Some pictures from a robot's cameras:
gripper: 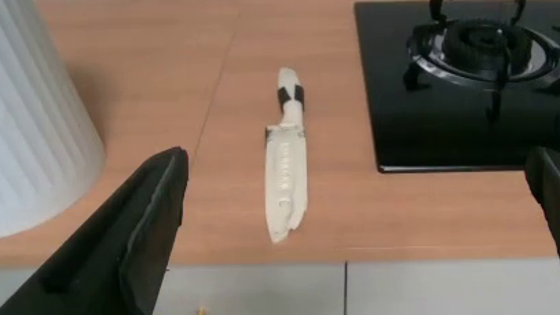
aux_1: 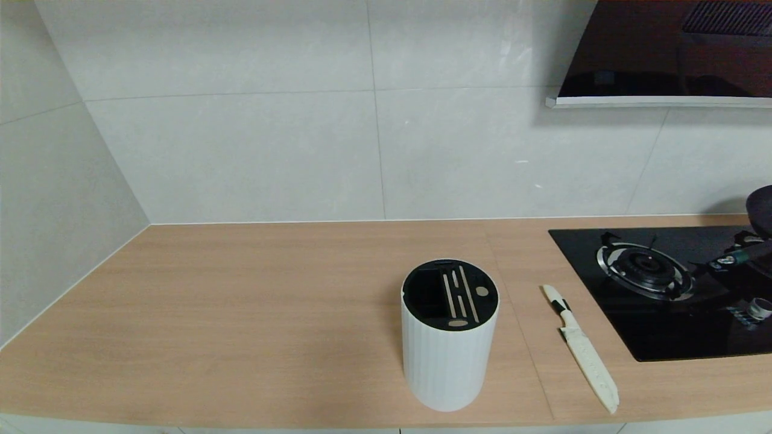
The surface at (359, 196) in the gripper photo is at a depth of 43.5 centimeters.
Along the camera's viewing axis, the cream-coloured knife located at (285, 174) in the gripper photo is 44.1 centimeters out.
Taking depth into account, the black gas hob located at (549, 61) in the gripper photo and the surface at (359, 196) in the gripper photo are 35.9 centimeters apart.
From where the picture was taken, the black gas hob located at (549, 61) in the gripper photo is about 57.6 centimeters away.
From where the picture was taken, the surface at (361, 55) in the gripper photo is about 62.8 centimeters away.
